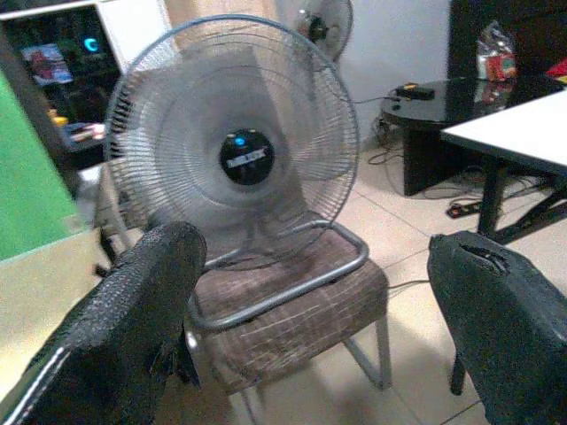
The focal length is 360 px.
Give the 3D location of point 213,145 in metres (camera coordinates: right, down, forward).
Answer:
(-0.116, -0.105, 0.575)

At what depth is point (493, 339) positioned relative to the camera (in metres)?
0.07

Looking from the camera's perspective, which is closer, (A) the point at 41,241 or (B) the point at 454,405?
(A) the point at 41,241

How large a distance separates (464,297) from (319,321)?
2.134ft

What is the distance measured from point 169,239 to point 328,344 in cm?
70.9

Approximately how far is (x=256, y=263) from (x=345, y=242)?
0.702 feet

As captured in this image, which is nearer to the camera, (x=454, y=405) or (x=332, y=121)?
(x=332, y=121)

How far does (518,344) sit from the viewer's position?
6.5 cm

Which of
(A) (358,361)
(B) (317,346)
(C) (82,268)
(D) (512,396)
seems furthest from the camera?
(A) (358,361)

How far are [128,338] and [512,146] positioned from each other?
56.5 centimetres

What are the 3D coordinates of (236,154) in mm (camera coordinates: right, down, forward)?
(-80, -92, 580)

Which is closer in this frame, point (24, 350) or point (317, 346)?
point (24, 350)

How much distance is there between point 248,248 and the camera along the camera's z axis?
717 millimetres

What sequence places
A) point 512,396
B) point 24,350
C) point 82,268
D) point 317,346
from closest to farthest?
point 512,396
point 24,350
point 82,268
point 317,346

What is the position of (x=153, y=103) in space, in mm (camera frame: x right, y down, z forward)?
(-202, -167, 553)

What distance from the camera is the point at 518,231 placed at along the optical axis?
25.80 inches

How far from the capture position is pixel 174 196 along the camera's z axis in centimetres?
59.1

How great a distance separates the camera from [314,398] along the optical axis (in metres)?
0.93

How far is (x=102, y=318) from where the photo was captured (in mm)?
60

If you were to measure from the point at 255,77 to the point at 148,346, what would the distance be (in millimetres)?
556

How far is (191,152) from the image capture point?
0.57m

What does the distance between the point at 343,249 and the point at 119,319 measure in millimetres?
768

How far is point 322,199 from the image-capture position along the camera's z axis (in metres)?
0.69
